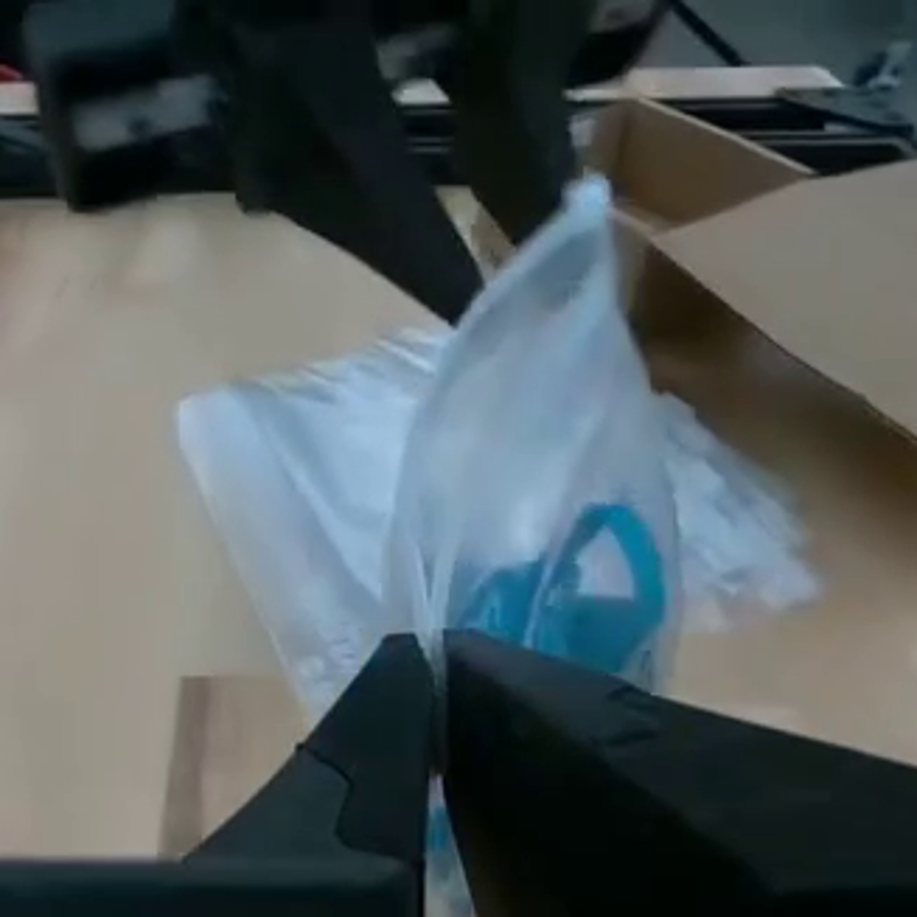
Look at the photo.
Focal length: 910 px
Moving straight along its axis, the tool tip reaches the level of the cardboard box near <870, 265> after 10.4 in.
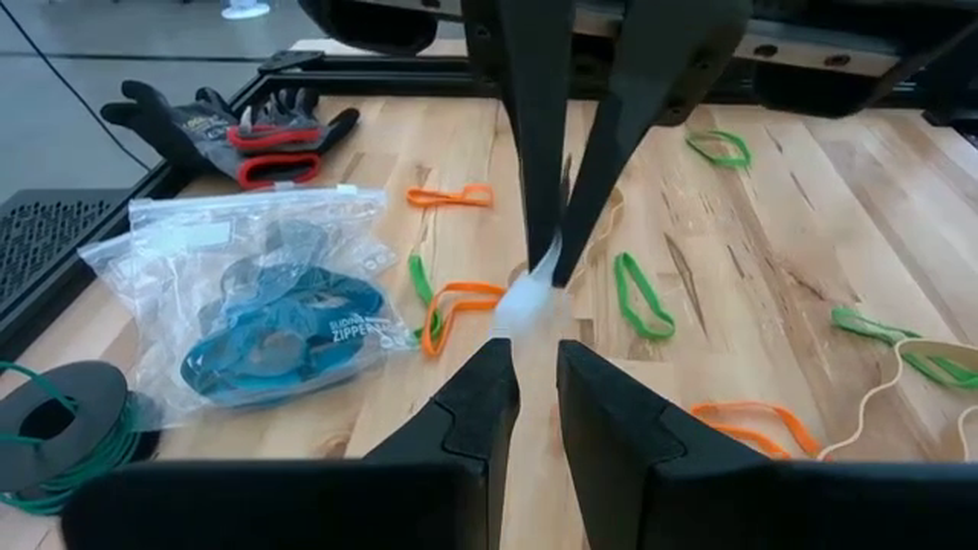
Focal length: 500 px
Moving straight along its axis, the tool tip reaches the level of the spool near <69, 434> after 3.8 in.
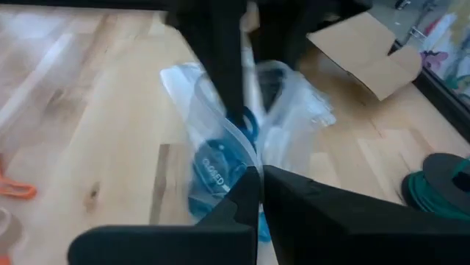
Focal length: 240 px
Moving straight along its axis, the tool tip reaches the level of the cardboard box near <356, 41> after 10.5 in.
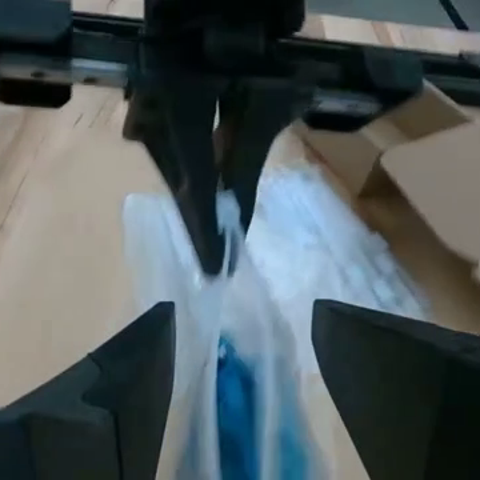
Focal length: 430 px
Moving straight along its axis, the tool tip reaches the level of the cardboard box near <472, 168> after 8.7 in.
